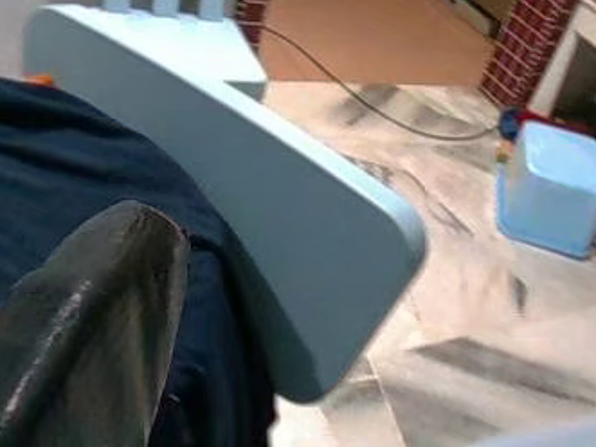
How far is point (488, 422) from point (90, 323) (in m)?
1.207

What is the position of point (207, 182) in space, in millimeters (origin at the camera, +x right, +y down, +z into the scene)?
(-64, -29, 536)

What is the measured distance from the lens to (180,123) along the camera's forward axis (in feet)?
1.760

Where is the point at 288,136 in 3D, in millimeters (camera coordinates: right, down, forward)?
(-5, -60, 505)

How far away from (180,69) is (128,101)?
50mm

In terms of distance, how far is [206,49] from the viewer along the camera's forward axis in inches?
53.96

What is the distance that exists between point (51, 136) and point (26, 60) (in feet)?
0.454

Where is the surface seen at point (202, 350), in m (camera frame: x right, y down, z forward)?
(-0.052, 0.071, 0.410)

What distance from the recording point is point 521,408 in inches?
48.06

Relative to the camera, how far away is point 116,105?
565 millimetres

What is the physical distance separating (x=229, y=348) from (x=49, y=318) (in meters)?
0.390

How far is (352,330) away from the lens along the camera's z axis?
19.96 inches

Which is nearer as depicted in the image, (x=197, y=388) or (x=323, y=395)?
(x=197, y=388)

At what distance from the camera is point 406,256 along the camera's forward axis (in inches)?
18.35

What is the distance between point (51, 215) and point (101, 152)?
0.075 m

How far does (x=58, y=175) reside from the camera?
481 mm

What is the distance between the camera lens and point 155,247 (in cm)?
8.8

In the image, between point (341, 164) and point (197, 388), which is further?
point (341, 164)

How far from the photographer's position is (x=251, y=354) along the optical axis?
0.494 meters

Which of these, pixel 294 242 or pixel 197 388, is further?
pixel 294 242

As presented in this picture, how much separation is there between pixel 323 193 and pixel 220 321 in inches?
4.42
